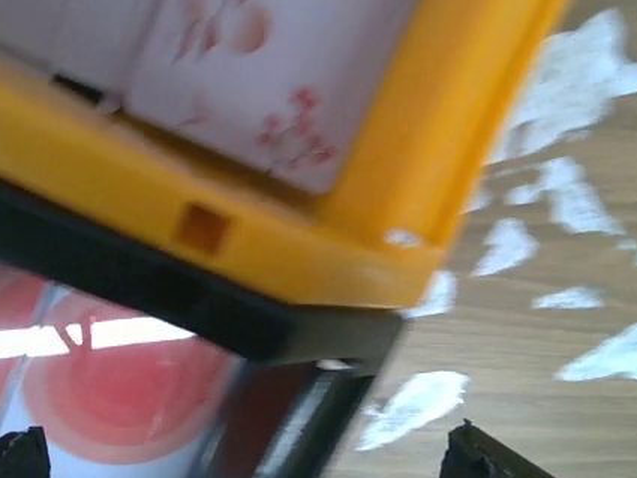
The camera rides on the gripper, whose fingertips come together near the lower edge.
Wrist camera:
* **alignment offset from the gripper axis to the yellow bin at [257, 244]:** 0.2 cm right, 3.7 cm up
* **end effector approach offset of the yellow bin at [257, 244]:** 0.6 cm
